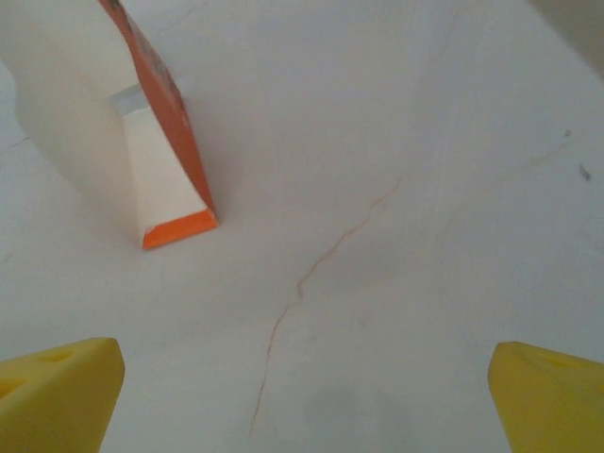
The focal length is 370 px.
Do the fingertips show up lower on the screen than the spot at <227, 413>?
No.
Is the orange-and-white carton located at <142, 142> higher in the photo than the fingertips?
Yes.
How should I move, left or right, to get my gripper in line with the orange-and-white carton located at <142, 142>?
Easy: left.
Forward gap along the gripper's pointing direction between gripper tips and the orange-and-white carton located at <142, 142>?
21.2 centimetres more.
